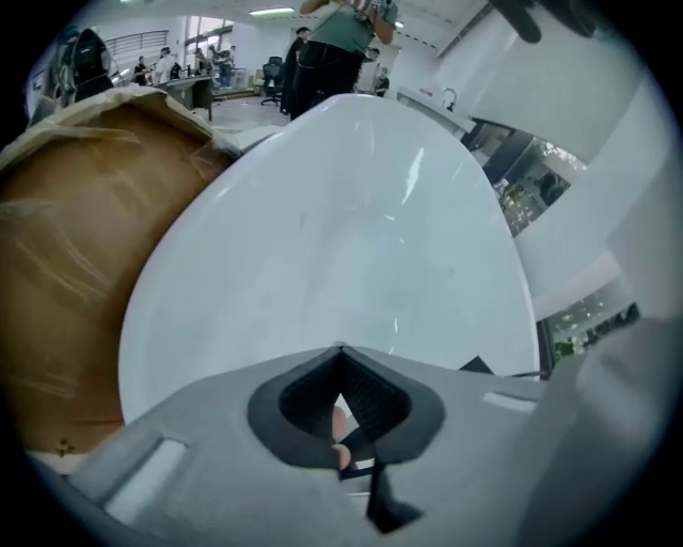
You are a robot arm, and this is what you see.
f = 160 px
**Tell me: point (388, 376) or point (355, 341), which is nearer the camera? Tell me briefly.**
I'd say point (388, 376).

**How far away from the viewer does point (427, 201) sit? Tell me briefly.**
65.1 cm, roughly.

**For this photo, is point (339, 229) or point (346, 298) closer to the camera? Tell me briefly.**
Going with point (346, 298).

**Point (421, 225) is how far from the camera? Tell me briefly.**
Point (421, 225) sits about 65.9 cm away.

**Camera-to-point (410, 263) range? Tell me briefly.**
65.1 cm or so.

